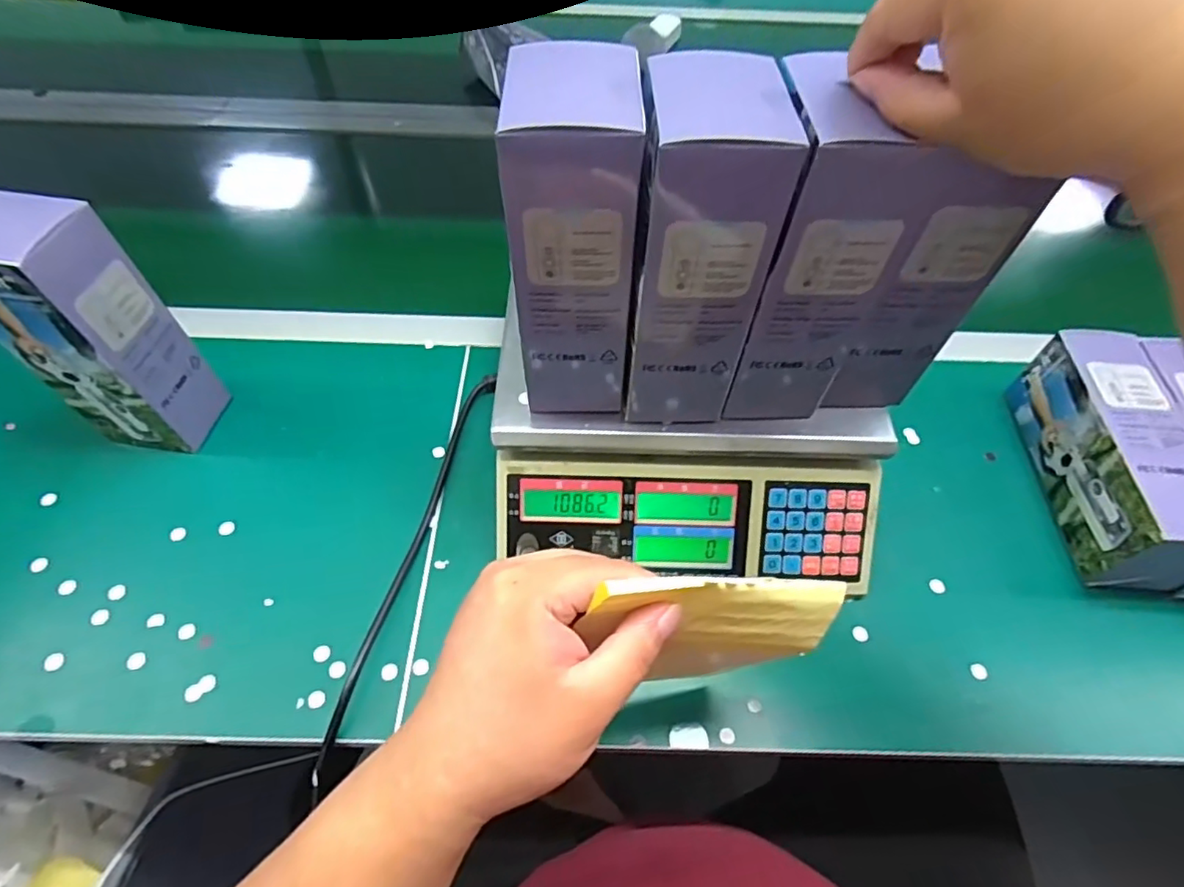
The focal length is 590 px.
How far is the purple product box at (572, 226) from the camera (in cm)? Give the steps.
Edge pixels: (569, 40), (569, 414)
Physical span ~ 22.0 cm
Span in the image = 414 - 40 = 374 px
Depth = focal length * physical span / span in the image = 590 * 22.0 / 374 = 34.7 cm
